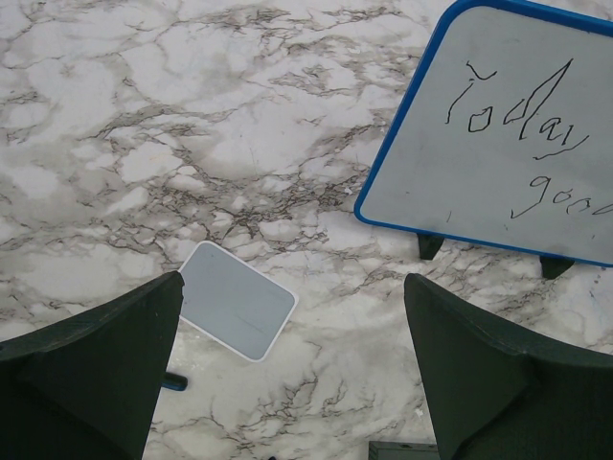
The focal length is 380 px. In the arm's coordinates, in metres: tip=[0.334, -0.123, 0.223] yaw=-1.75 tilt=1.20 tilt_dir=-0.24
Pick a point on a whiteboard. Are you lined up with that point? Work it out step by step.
Whiteboard: pixel (494, 157)
Where the gripper would land if lowered vertically: (270, 323)
Gap right in the image: about 0.160 m
Gap up in the image: about 0.113 m
Image right, in the arm's axes = (cos(yaw), sin(yaw)) = (cos(-1.75), sin(-1.75)) = (-0.178, -0.984)
Image up, in the arm's axes = (-sin(yaw), cos(yaw)) = (0.984, -0.178)
Move = gap right * image right + gap up * image up = 0.160 * (-0.178, -0.984) + 0.113 * (0.984, -0.178) = (0.083, -0.178) m
Target = tip + move = (0.334, -0.123) + (0.083, -0.178) = (0.417, -0.301) m
Length of the move = sqrt(0.083^2 + (-0.178)^2) = 0.196 m
Lined up (within 0.02 m)? 0.196 >= 0.02, so no
